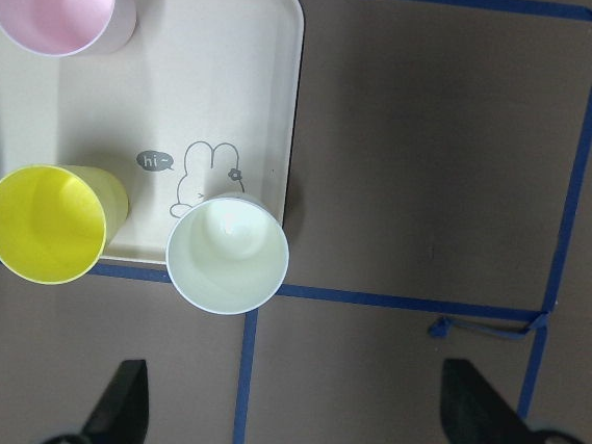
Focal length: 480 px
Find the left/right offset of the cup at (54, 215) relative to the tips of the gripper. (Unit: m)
Left: 0.168 metres.
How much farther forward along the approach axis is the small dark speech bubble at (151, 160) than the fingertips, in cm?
Approx. 22.4 centimetres.
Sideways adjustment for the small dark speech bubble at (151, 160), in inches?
Left: 4.0 inches.
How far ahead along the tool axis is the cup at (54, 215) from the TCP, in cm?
Approx. 20.0 centimetres.
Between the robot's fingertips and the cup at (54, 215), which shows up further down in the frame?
The robot's fingertips.
